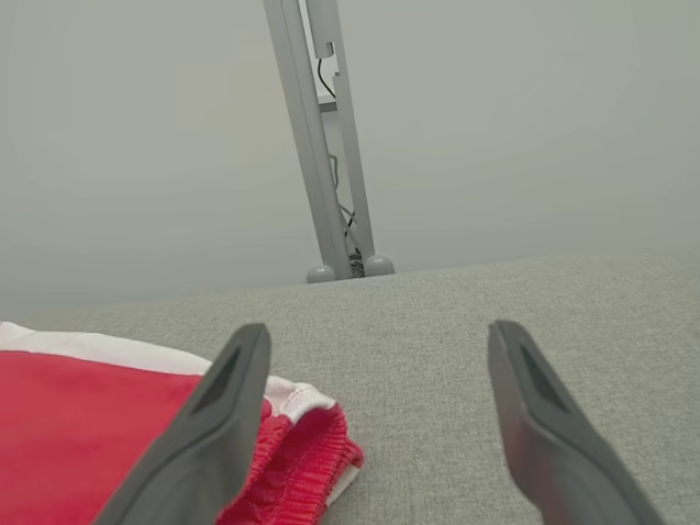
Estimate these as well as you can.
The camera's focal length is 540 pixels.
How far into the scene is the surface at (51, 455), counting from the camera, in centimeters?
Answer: 24.4 cm
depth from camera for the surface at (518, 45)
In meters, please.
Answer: 0.600 m
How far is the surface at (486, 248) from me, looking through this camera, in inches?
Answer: 27.8 in
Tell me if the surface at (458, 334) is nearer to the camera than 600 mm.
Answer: yes
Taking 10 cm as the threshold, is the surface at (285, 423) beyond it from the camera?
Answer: yes
